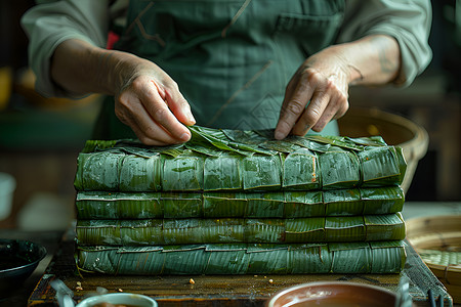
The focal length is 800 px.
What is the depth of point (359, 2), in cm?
149.3
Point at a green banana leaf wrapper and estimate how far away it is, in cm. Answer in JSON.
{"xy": [240, 163], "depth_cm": 110.8}
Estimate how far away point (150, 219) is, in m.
1.11
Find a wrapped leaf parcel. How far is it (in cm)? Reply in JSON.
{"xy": [240, 206], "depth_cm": 109.8}
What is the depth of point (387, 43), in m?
1.42
